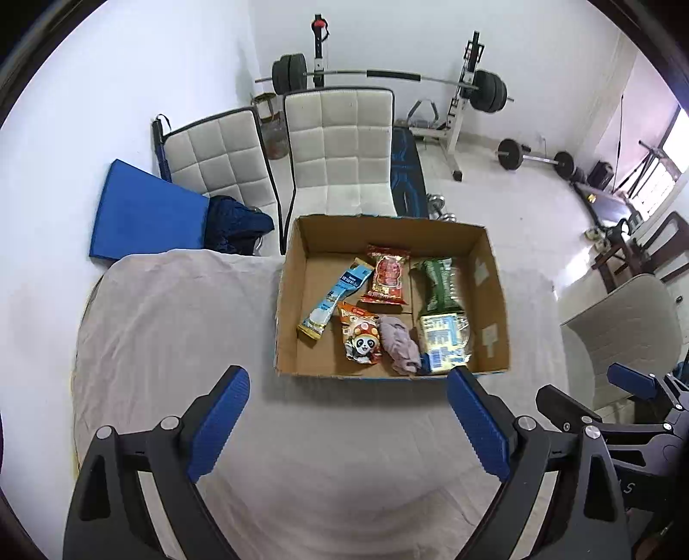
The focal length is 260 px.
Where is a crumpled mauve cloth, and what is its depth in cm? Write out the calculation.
Position in the image: (401, 345)
Opposite edges: (384, 315), (415, 375)
Size in the image = sqrt((415 - 384)^2 + (375 - 315)^2) = 68 px
Actual size ≈ 10.9 cm
Depth = focal length * actual size / size in the image = 260 * 10.9 / 68 = 41.7 cm
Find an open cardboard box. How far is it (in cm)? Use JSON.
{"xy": [291, 302], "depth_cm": 40.8}
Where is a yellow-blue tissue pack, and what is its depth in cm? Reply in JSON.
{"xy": [444, 340], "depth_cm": 38.7}
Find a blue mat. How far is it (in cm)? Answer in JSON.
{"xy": [142, 216], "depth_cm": 59.1}
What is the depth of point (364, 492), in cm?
32.9
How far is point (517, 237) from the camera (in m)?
1.45
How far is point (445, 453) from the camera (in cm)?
35.5
